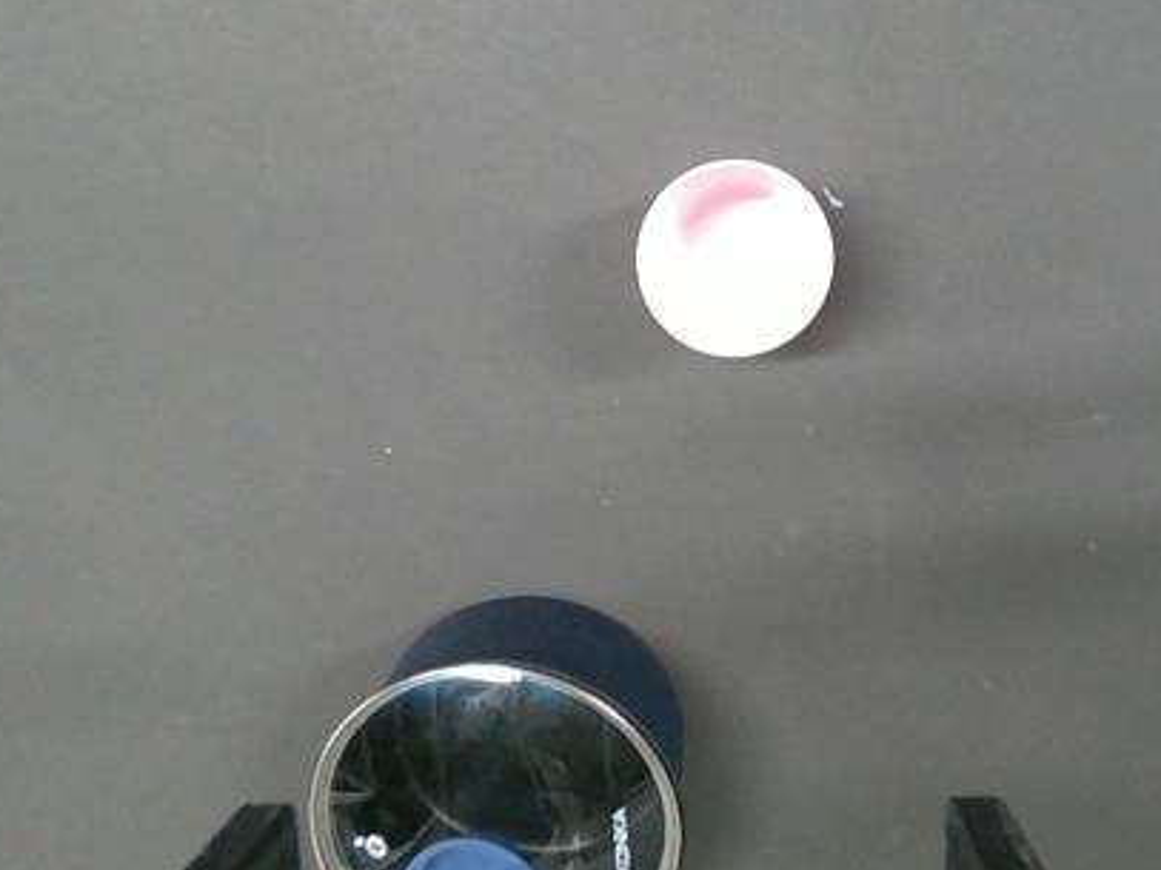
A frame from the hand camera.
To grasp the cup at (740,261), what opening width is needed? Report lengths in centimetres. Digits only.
7.7
